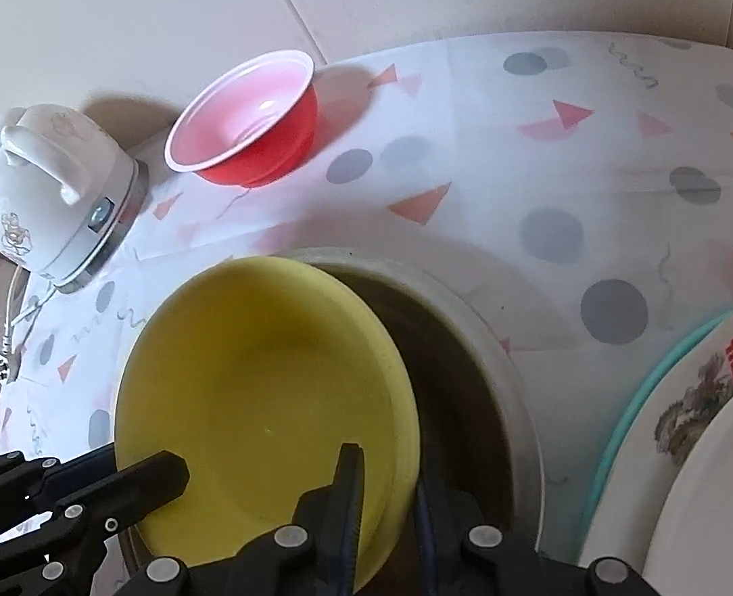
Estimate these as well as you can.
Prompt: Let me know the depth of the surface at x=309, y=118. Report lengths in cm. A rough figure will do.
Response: about 23 cm

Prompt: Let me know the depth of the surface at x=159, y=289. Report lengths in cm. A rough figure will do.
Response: about 24 cm

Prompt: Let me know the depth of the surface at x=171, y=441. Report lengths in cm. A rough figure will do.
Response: about 13 cm

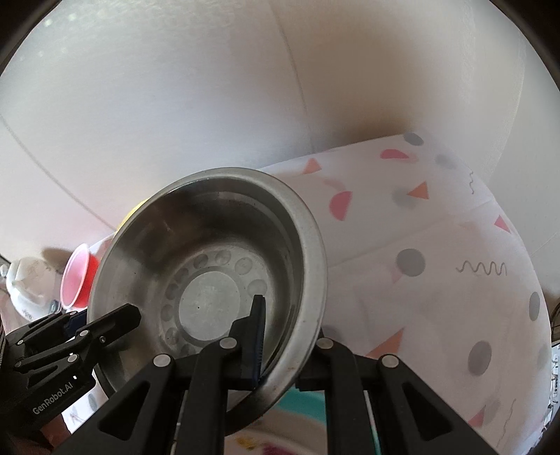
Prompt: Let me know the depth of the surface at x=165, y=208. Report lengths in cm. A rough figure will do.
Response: about 15 cm

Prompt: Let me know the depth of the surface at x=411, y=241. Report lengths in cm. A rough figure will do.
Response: about 17 cm

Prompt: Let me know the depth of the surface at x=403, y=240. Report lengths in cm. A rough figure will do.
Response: about 18 cm

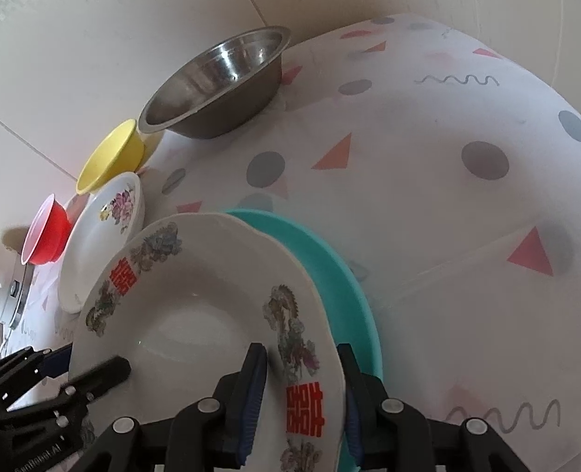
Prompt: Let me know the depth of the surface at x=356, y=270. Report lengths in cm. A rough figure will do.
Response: about 14 cm

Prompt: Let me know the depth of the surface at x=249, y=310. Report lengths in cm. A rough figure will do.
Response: about 13 cm

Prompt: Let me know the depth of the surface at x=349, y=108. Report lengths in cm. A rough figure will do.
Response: about 20 cm

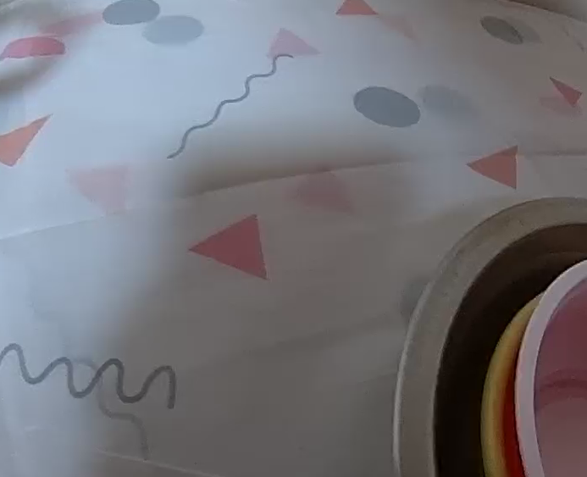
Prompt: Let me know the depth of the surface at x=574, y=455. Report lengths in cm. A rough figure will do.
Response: about 13 cm

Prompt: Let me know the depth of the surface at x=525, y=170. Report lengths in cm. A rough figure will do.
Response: about 22 cm

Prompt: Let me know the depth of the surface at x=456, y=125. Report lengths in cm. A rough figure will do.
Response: about 23 cm

